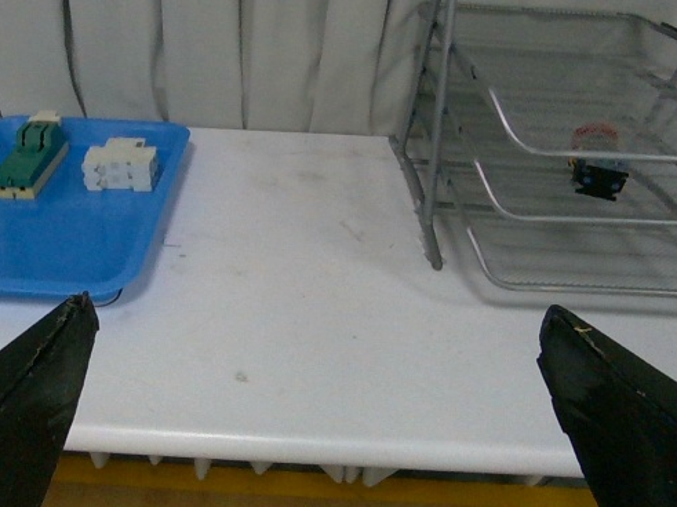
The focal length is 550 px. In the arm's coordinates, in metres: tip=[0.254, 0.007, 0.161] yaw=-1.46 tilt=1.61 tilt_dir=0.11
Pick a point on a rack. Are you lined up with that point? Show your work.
Rack: pixel (446, 51)
Going straight down, the gripper lands: below the image
Offset right in the image ~ 0.162 m
Offset up in the image ~ 0.411 m
Image right, in the arm's axes = (cos(yaw), sin(yaw)) = (cos(-1.46), sin(-1.46)) = (0.111, -0.994)
Image up, in the arm's axes = (-sin(yaw), cos(yaw)) = (0.994, 0.111)
Move = offset right * image right + offset up * image up = 0.162 * (0.111, -0.994) + 0.411 * (0.994, 0.111) = (0.427, -0.115) m
Goal = tip + move = (0.254, 0.007) + (0.427, -0.115) = (0.681, -0.108) m
Distance to move = sqrt(0.427**2 + (-0.115)**2) = 0.442 m
Lined up (within 0.02 m)? 0.442 >= 0.02, so no
